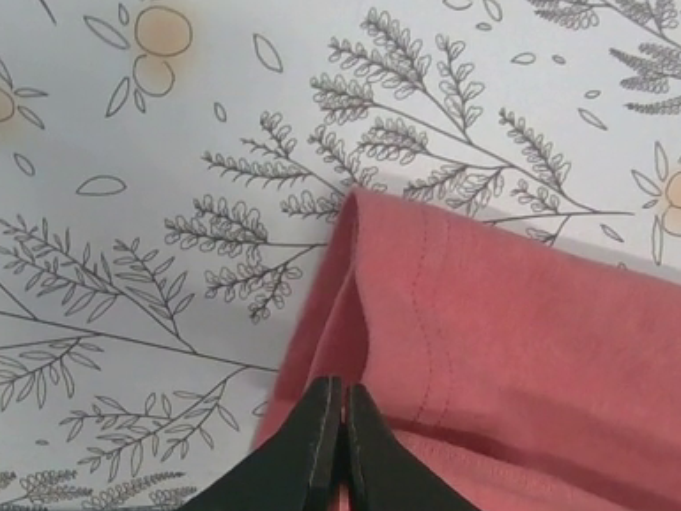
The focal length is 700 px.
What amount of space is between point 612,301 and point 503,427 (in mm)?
45

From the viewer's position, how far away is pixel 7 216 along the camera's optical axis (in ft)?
0.551

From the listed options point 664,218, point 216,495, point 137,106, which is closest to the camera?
point 216,495

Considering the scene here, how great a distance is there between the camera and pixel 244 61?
0.549ft

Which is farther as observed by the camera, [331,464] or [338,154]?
[338,154]

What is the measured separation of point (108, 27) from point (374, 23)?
6.1 cm

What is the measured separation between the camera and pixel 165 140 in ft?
0.554

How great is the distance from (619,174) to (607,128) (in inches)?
0.49

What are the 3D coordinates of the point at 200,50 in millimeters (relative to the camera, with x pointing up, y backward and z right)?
(47, -166, -33)

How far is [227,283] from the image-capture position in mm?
177

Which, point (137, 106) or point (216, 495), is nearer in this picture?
point (216, 495)

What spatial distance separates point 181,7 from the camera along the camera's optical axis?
0.537 feet

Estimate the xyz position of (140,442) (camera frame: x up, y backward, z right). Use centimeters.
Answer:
(-5.0, -18.2, -5.3)

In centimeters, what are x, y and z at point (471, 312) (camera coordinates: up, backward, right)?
(-1.5, -18.1, 3.4)

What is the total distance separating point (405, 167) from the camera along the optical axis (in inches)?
6.94

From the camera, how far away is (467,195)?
0.589 feet

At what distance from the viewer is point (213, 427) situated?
0.602 feet

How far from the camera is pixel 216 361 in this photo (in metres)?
0.180

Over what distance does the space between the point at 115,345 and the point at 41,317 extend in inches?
0.76

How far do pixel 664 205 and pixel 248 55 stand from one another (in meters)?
0.115

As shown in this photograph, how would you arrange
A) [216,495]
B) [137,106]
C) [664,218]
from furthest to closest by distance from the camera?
[664,218]
[137,106]
[216,495]

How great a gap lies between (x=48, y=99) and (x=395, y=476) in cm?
12.4

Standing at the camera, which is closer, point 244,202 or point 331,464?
point 331,464
